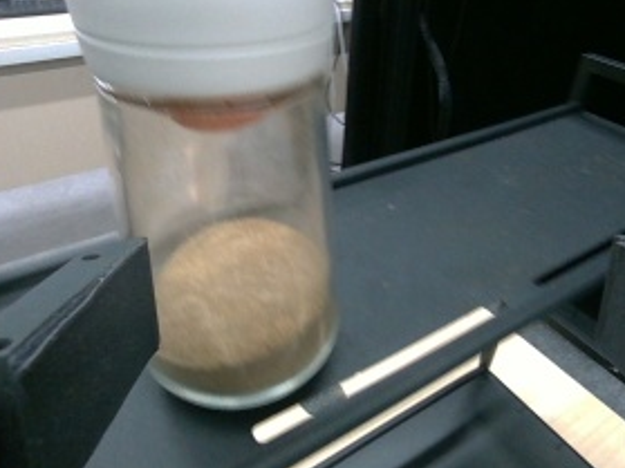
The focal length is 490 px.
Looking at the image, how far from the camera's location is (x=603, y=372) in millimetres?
524

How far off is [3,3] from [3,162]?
58.1cm

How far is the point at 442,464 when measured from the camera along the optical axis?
0.441 meters

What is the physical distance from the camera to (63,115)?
1.369 metres

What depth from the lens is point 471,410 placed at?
0.485 metres

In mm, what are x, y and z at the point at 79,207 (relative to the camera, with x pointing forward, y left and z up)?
(1981, 924, 108)

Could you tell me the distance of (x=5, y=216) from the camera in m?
1.926

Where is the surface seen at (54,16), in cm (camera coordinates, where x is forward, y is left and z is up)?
(143.6, 75.1, 63.6)

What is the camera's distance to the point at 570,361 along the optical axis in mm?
538

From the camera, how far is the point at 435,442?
1.506ft

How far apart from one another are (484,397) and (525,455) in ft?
0.217

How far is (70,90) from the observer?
4.426ft

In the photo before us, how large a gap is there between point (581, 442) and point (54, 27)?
1507 millimetres

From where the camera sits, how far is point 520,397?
19.69 inches

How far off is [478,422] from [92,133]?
1333mm

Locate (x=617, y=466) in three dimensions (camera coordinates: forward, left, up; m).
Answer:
(0.440, -0.283, -0.217)
